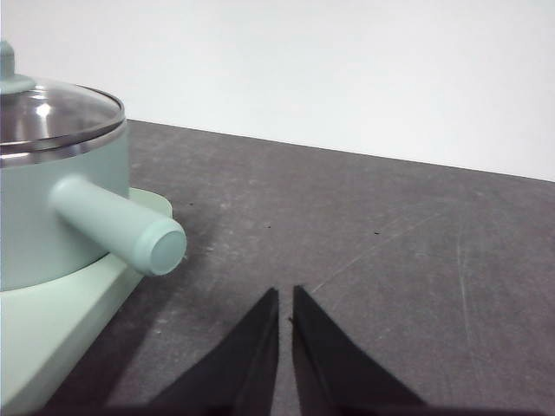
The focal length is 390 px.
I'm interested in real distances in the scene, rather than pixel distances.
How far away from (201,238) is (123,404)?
195 millimetres

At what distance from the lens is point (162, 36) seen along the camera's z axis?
2.247ft

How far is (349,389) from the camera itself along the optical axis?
7.0 cm

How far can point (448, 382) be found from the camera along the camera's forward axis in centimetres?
28.3

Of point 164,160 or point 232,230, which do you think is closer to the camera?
point 232,230

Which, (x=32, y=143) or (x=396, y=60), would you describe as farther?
(x=396, y=60)

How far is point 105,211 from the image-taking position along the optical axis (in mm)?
211

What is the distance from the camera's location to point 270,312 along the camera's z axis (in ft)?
0.336

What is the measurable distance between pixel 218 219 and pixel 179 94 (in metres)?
0.371

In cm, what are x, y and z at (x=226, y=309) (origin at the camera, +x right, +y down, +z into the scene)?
(-4.8, 8.5, 32.3)

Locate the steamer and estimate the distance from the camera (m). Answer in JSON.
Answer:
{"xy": [52, 217], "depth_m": 0.231}

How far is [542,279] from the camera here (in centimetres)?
41.9

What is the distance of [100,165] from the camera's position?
0.248m

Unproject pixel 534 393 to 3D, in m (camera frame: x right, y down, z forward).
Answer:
(0.182, 0.136, 0.283)

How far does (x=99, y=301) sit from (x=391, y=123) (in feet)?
1.935

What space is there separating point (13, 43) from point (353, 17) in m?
0.620

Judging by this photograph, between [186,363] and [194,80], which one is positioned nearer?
[186,363]

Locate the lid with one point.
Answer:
[56, 117]

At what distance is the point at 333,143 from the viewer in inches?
28.83
